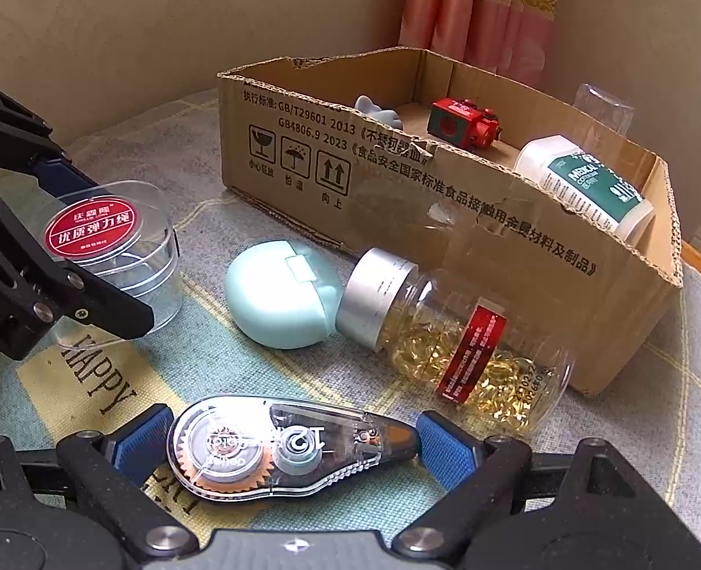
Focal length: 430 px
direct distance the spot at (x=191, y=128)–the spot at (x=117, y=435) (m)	0.286
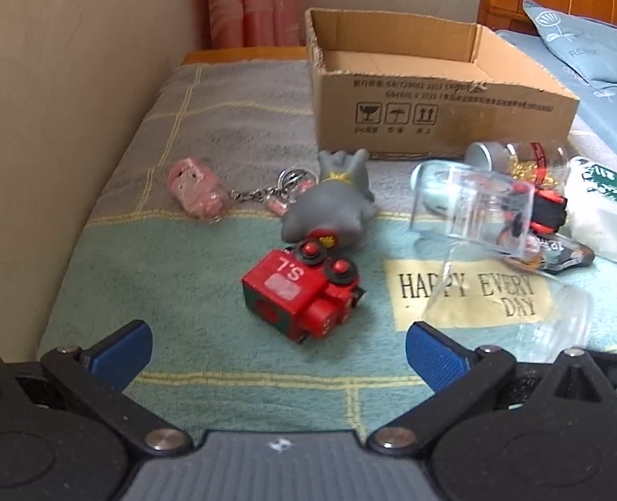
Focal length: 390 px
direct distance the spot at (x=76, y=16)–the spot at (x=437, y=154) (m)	0.324
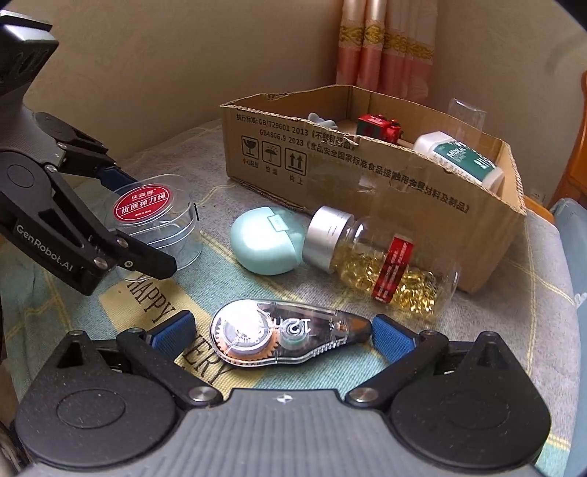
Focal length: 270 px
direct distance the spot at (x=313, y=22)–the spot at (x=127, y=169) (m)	0.544
